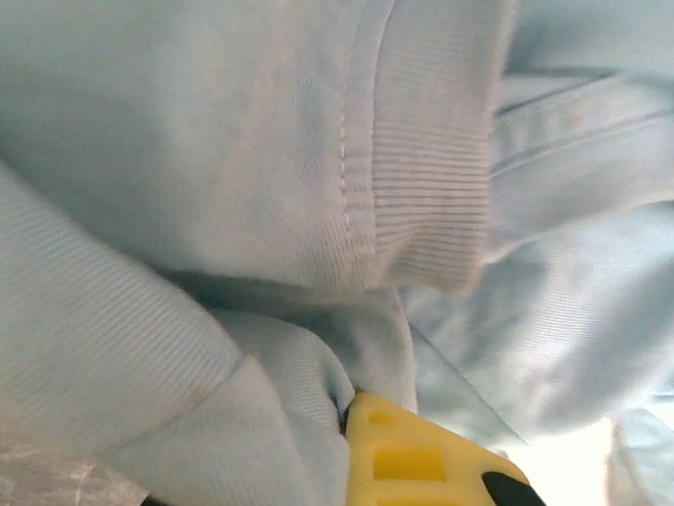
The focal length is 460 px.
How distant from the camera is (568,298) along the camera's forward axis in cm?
12.5

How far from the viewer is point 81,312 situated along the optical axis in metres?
0.061

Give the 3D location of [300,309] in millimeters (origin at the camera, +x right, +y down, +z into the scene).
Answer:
(-7, 11, 92)

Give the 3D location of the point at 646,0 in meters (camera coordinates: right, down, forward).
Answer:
(0.061, -0.050, 0.091)

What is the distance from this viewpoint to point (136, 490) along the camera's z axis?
5.19 inches

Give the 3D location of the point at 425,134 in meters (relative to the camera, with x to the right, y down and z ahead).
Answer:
(0.015, -0.020, 0.079)

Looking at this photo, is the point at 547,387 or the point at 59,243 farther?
the point at 547,387

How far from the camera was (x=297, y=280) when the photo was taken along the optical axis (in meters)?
0.086

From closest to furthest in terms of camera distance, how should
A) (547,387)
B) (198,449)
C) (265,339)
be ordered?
(198,449)
(265,339)
(547,387)

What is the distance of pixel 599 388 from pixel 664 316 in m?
0.027

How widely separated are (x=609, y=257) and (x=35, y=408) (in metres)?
0.131

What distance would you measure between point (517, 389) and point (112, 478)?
118mm

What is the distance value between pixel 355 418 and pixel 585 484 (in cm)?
10.9

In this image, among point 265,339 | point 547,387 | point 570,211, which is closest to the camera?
point 265,339

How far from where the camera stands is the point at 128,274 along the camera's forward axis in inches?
2.62

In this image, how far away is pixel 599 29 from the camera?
94 mm

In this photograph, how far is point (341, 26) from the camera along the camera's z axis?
0.076m

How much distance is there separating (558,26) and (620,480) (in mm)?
140

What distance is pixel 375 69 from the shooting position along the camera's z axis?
7.8 centimetres

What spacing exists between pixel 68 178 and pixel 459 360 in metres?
0.102

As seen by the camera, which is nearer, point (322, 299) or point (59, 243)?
point (59, 243)

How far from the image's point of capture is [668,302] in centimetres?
12.8

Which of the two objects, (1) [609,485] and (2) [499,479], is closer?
(2) [499,479]
